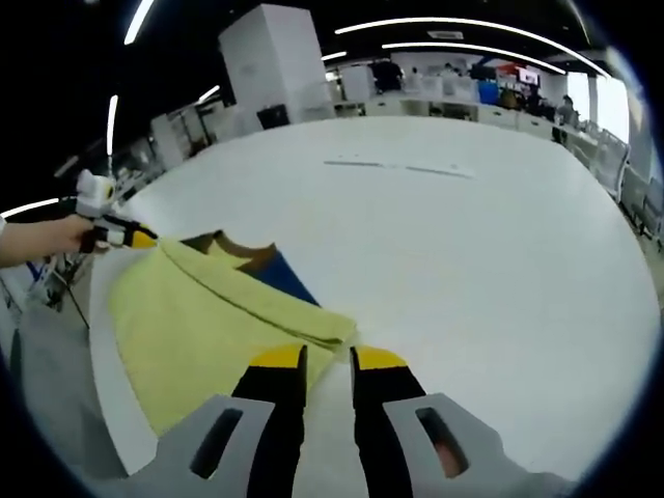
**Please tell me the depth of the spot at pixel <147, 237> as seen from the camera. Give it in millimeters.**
292 mm.

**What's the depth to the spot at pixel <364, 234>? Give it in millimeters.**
230 mm.

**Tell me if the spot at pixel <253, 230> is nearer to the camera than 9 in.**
No.

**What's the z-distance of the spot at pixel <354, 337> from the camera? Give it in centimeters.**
14.6 cm.

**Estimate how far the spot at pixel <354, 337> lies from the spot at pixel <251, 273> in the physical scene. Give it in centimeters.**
12.2 cm.

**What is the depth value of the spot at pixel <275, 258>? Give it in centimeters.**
21.9 cm.

